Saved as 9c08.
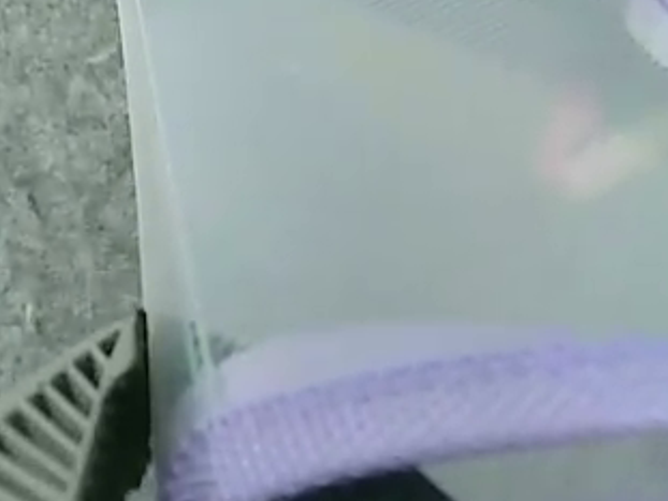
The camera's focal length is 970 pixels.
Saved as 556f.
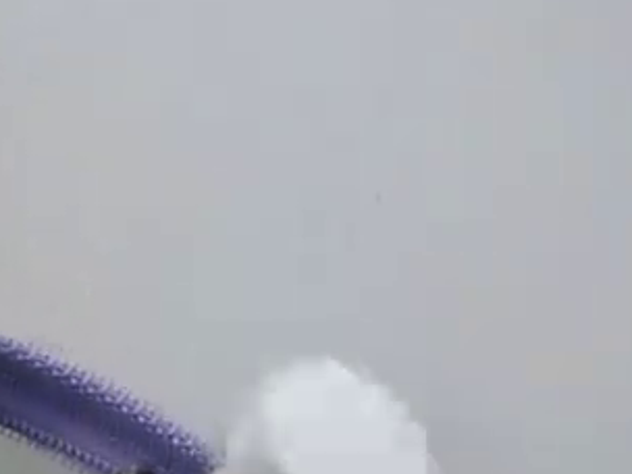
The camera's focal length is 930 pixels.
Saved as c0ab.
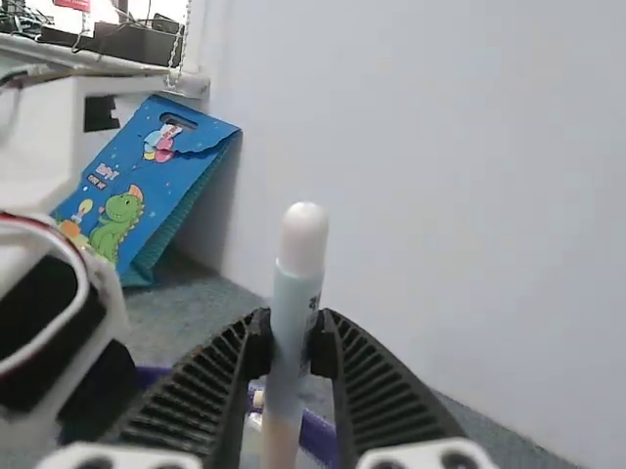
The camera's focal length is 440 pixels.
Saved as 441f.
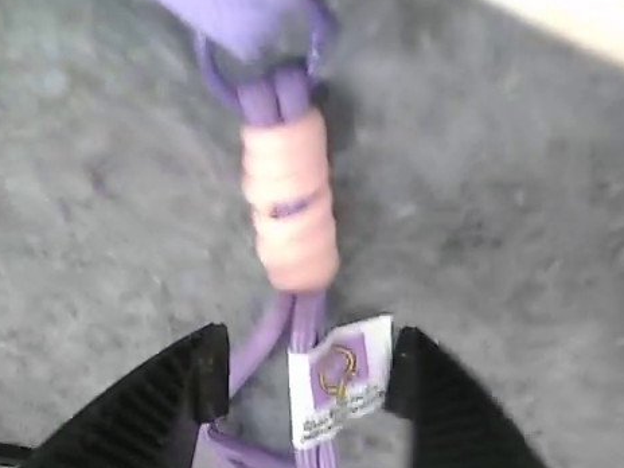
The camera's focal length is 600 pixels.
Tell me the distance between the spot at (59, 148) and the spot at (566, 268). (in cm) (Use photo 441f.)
11.3 cm
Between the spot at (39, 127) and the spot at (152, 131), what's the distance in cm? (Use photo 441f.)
2.5 cm
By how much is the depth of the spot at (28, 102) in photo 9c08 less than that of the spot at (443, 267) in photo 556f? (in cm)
21.7 cm
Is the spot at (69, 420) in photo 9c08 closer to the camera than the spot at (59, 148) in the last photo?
Yes
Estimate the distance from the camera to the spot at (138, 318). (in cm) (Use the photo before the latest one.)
47.5 cm
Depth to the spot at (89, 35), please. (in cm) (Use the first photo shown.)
24.7 cm
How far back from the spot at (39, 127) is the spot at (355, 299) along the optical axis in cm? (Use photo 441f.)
2.0 cm
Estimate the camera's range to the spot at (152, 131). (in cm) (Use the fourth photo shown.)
12.4 cm
